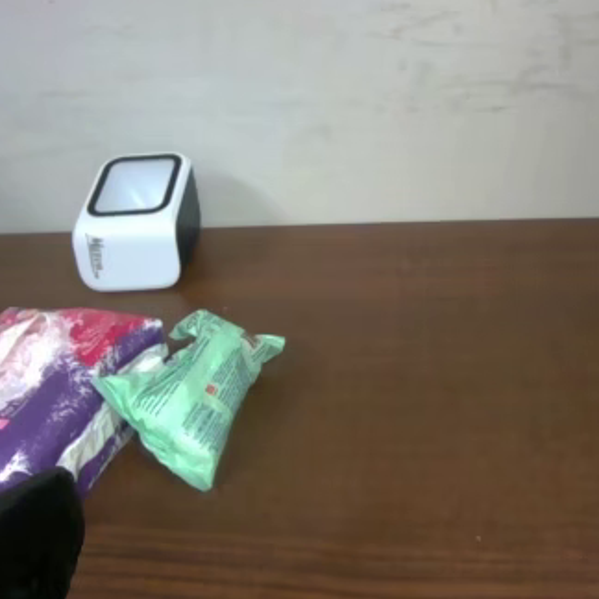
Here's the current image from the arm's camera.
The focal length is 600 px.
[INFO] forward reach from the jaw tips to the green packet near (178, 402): 0.201 m
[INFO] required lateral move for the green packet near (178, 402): Left
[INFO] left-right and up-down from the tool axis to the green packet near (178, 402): Left by 0.110 m and down by 0.126 m
